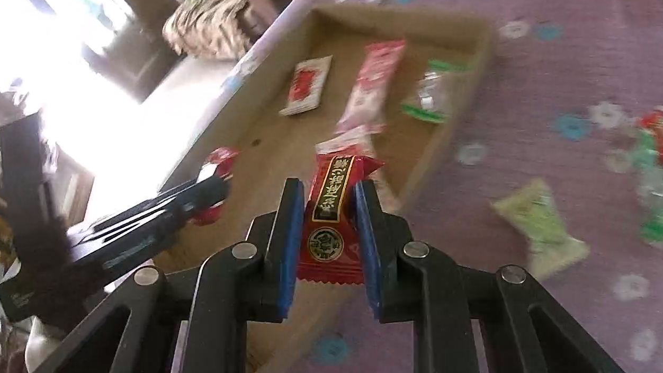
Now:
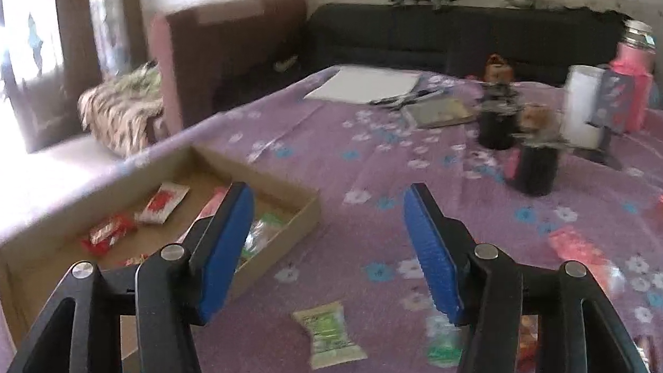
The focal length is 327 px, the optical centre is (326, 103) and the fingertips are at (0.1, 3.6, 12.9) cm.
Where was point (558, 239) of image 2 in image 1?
out of view
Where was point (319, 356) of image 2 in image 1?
[537, 260]
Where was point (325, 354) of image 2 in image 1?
[544, 257]
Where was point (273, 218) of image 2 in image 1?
[442, 64]
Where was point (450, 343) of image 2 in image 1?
out of view
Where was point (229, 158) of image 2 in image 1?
[363, 8]
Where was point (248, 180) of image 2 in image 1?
[396, 25]
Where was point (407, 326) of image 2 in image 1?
[619, 197]
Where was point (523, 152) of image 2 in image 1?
out of view
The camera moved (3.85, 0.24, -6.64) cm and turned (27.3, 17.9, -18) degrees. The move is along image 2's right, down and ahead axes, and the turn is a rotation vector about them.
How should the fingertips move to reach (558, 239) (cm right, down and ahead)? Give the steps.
Match in image 1: out of view, so can't triangulate
Depth by eye ≈ 21.7 cm
Right of the camera ≈ 20.6 cm
Down from the camera ≈ 12.0 cm
Offset = (right, down, depth) − fingertips = (20.6, 12.0, 21.7) − (0.1, 3.6, 12.9) = (20.5, 8.4, 8.8) cm
Is that point where the fingertips would close? no
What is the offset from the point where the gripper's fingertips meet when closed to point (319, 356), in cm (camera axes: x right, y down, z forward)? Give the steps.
Match in image 1: (537, 260)
Lens distortion: significant, but it mostly cancels in the depth
Corrected for the turn = (537, 260) rotated by (-27.3, -17.9, 18) degrees = (376, 555)
Parallax in y = 555 − 356 = 199 px
Pixels from centre = 555 − 103 = 452 px
Depth = (focal length × move down − pixels from centre × move ahead) ÷ parallax = (327 × 0.24 − 452 × (-6.64)) ÷ 199 = (78.48 − (-3001.28)) ÷ 199 = 3079.76 ÷ 199 = 15.5 cm
Right of the camera ≈ -0.4 cm
Down from the camera ≈ 15.3 cm
Offset = (right, down, depth) − fingertips = (-0.4, 15.3, 15.5) − (0.1, 3.6, 12.9) = (-0.5, 11.7, 2.6) cm
Is that point where the fingertips would close? no
